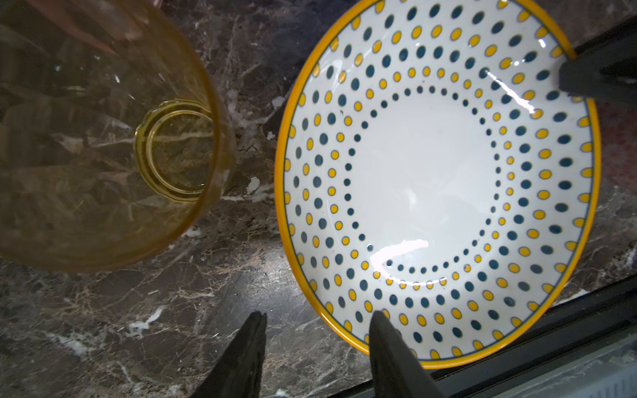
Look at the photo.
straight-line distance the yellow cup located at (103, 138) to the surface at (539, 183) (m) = 0.299
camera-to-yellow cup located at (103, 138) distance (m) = 0.145
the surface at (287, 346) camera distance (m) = 0.181
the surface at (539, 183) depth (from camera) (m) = 0.158
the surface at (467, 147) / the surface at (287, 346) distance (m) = 0.198
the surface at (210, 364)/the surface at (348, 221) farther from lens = surface at (210, 364)
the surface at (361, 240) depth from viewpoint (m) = 0.148
